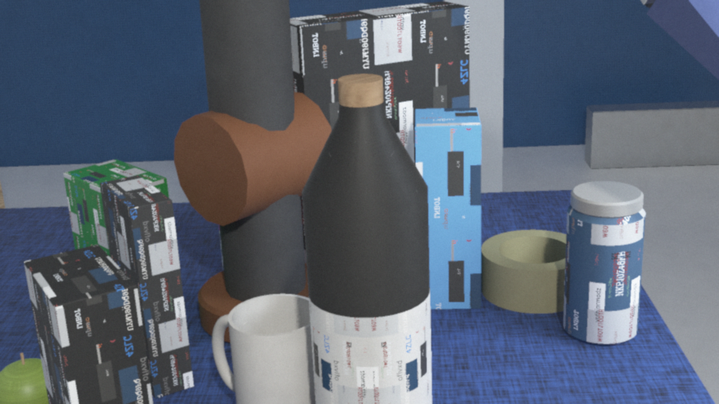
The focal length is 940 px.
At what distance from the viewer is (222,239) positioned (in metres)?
0.949

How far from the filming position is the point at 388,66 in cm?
100.9

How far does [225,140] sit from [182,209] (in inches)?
18.74

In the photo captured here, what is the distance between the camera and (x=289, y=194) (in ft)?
3.024

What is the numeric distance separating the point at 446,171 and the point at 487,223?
0.976 feet

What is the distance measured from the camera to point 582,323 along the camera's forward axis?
89.9 centimetres

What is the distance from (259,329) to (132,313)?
14.3 centimetres

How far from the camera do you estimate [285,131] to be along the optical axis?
89.9 centimetres

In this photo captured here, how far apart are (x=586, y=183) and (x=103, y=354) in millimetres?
480

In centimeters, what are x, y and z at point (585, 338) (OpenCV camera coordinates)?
(21.7, 13.1, 90.2)

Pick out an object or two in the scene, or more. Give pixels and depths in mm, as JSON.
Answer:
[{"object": "box", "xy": [452, 203], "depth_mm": 951}, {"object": "bottle", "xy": [367, 258], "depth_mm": 626}]

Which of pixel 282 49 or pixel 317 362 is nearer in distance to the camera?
pixel 317 362

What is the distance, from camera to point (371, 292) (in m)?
0.634

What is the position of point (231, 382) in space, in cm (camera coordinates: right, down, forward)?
(-11.0, 15.5, 80.8)

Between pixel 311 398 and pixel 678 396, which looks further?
pixel 678 396

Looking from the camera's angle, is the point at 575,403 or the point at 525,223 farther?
the point at 525,223

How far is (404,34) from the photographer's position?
1.006m

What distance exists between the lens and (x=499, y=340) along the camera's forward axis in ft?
3.032
